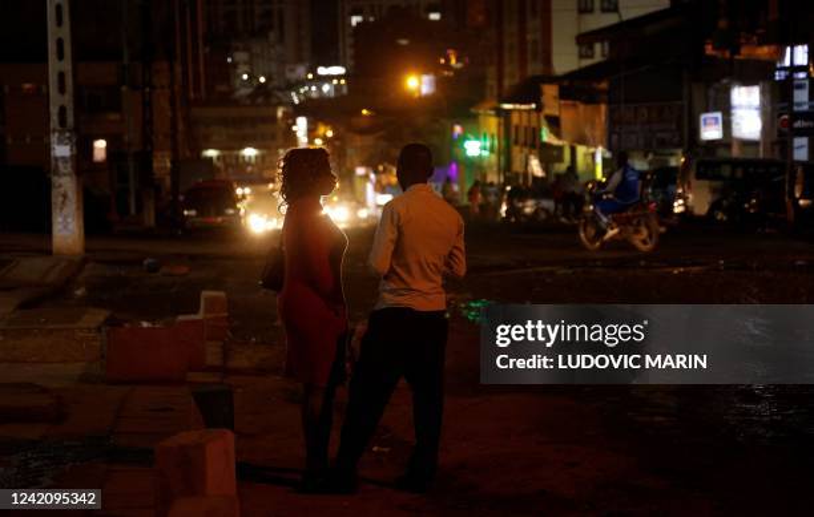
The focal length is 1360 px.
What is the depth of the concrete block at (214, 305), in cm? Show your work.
Edges: (199, 304), (228, 304)
Physical span: about 28.2 cm
Apparent span = 228 - 199 = 29 px
Distance = focal length * physical span / apparent span = 1360 * 28.2 / 29 = 1322.5 cm
